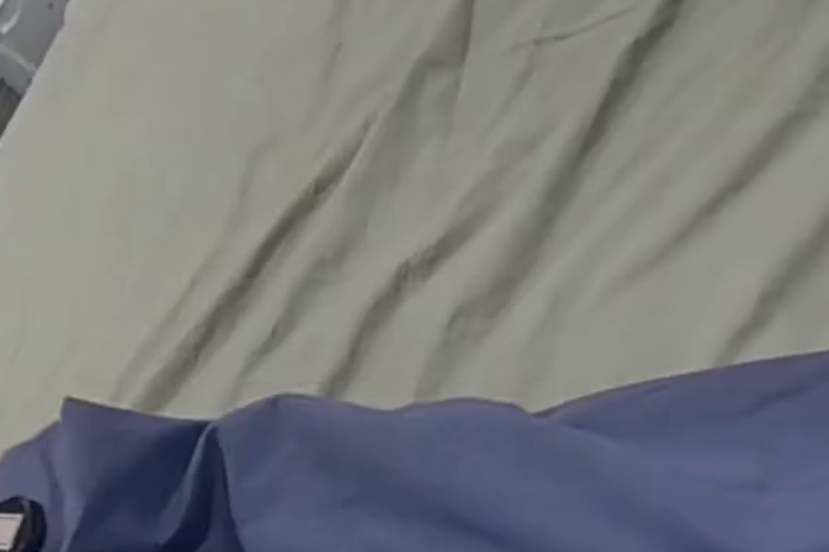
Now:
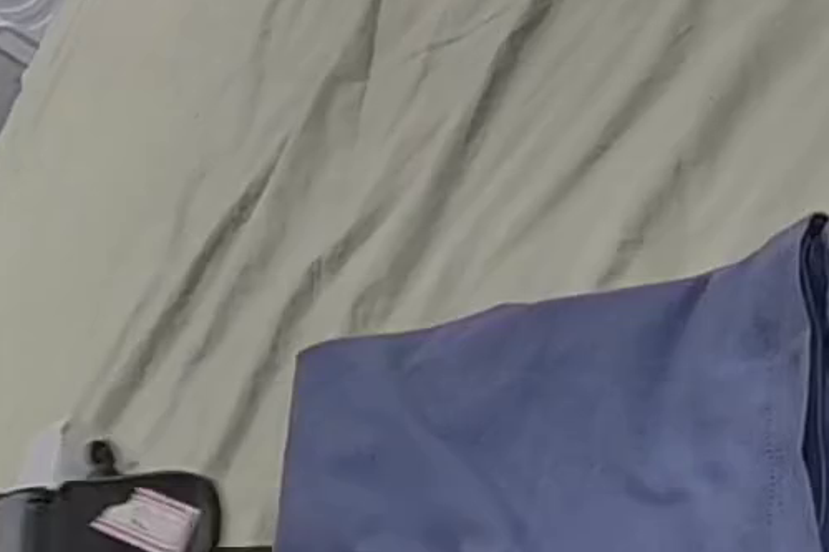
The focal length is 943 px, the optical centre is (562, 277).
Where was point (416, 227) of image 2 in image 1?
[523, 242]
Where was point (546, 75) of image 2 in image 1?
[674, 92]
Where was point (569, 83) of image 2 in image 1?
[701, 106]
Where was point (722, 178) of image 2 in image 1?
out of view
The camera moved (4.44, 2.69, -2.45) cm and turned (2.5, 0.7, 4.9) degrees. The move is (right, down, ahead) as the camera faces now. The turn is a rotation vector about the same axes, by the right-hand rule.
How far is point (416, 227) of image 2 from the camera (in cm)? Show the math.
In image 1: (523, 242)
Lens distortion: small
Without the rotation = (523, 242) rotated by (-2.5, -0.7, -4.9) degrees = (510, 287)
Disparity in x = 510 - 416 = 94 px
Pixels from centre = 510 - 562 = -52 px
Depth = (focal length · move right - pixels from centre · move ahead) / disparity = (943 · 4.44 - (-52) · (-2.45)) / 94 = (4186.92 - 127.4) / 94 = 4059.52 / 94 = 43.2 cm
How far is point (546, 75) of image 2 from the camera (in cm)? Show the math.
In image 1: (674, 92)
Lens distortion: small
Without the rotation = (674, 92) rotated by (-2.5, -0.7, -4.9) degrees = (647, 126)
Disparity in x = 647 - 546 = 101 px
Pixels from centre = 647 - 562 = 85 px
Depth = (focal length · move right - pixels from centre · move ahead) / disparity = (943 · 4.44 - 85 · (-2.45)) / 101 = (4186.92 - (-208.25)) / 101 = 4395.17 / 101 = 43.5 cm
